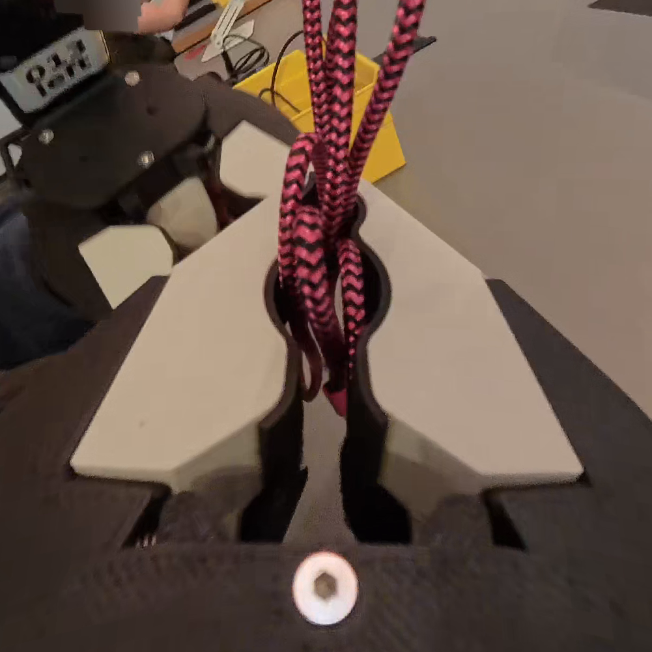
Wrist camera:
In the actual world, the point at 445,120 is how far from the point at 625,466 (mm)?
Estimated: 514 mm.

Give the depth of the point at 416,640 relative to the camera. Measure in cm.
Roughly 5 cm from the viewpoint.

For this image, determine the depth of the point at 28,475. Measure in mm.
67 mm or so.

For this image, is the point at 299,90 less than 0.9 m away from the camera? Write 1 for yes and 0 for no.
1

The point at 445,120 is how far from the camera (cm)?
Close to 52 cm.

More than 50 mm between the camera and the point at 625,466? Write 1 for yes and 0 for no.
1

